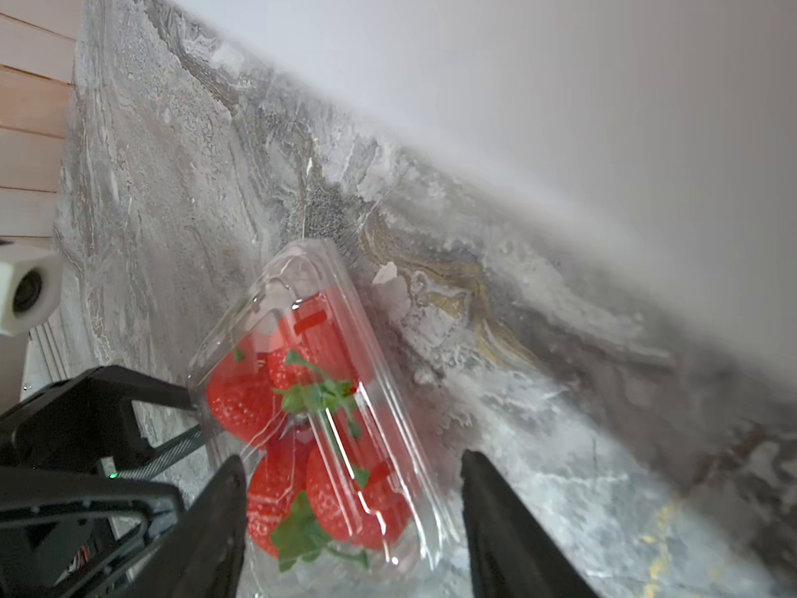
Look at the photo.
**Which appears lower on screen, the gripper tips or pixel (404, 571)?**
Pixel (404, 571).

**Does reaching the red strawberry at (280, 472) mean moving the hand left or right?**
Left.

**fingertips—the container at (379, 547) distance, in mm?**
About 58 mm.

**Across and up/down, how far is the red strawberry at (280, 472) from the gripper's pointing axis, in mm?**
28 mm to the left / 41 mm down.

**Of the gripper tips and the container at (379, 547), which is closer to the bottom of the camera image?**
The container at (379, 547).

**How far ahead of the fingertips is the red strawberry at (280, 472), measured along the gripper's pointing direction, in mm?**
About 30 mm.

